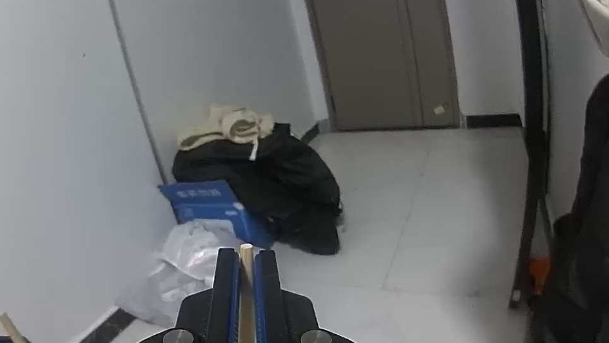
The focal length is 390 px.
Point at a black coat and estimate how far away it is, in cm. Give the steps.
Location: (288, 188)
Edge pixels: (251, 212), (295, 137)
Span in the image = √((295 − 251)² + (212 − 137)²) = 87 px
Real span ≈ 28.5 cm
Distance = focal length × real span ÷ span in the image = 390 × 28.5 ÷ 87 = 127.8 cm
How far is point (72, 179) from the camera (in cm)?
106.1
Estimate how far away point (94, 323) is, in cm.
108.6
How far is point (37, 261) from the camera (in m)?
0.947
